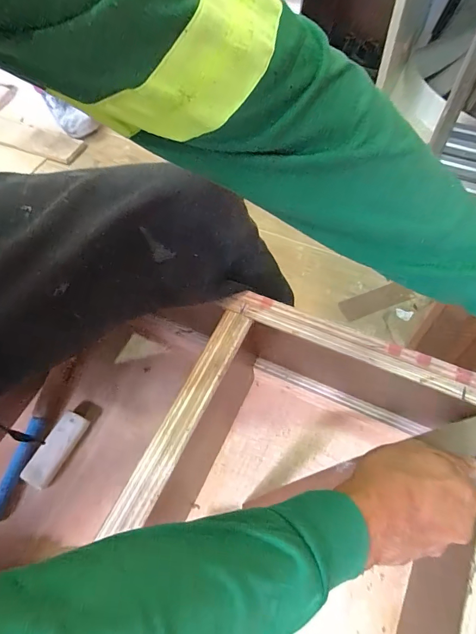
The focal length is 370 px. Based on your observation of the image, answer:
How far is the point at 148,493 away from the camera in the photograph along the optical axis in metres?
0.350

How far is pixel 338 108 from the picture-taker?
23.2cm

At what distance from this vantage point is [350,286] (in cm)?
88.9

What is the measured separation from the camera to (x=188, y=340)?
0.594 metres

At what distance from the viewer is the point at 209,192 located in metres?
0.391

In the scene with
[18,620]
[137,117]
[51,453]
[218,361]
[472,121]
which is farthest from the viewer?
[472,121]

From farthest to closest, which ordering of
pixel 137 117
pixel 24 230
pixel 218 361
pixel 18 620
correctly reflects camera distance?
pixel 218 361, pixel 24 230, pixel 137 117, pixel 18 620

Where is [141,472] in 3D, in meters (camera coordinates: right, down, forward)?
(-0.094, 0.152, 0.362)

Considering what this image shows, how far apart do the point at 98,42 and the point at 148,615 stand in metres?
0.267

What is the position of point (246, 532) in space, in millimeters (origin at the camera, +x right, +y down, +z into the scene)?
(5, 132, 226)

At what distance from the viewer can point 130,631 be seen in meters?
0.172

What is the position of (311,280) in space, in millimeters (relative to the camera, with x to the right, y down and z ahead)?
(181, -91, 917)

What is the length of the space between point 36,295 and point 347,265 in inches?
27.85

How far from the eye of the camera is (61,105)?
4.057 feet

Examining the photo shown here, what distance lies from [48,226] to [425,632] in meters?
0.566

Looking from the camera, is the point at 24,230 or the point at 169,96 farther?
the point at 24,230

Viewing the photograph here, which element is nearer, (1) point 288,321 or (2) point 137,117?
(2) point 137,117

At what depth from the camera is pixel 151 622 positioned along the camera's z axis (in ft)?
0.581

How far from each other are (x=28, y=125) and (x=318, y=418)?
1.423 meters

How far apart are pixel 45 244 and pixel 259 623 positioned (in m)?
0.351

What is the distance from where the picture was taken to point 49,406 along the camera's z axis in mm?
540

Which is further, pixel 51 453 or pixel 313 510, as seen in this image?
pixel 51 453

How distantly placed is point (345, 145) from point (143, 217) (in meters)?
0.213
